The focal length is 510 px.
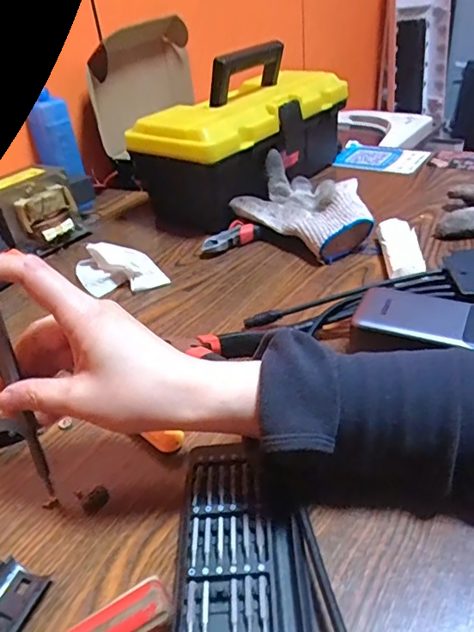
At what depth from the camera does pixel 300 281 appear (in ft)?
1.624

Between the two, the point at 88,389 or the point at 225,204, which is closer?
the point at 88,389

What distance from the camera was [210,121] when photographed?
21.15 inches

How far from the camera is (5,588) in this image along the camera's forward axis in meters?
0.266

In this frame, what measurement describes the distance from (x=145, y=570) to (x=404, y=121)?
3.344 feet

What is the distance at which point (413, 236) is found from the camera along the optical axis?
52.5 cm

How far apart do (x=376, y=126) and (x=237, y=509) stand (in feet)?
3.268

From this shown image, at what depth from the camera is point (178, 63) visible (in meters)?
0.801

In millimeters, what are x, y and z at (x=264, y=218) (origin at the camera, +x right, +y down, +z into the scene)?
(30, -108, 558)

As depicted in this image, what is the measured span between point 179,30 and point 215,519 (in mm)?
735

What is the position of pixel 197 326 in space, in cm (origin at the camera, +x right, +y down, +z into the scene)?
(-3.6, 1.0, 45.0)

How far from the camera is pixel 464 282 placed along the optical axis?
380 millimetres

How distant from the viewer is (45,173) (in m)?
0.588

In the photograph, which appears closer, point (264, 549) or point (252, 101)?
point (264, 549)

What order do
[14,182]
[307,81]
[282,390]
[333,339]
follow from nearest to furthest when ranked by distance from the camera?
[282,390] → [333,339] → [14,182] → [307,81]

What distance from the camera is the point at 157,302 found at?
49.2 cm

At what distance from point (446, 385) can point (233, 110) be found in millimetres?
405

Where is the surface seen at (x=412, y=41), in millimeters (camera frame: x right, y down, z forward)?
(599, -936, 1727)

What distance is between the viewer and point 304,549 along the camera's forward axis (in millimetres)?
262

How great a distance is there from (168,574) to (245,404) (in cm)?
10.1

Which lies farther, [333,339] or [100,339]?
[333,339]

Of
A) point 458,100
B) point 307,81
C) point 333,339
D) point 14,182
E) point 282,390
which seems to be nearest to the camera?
point 282,390

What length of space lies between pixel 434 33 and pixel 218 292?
1.490 metres
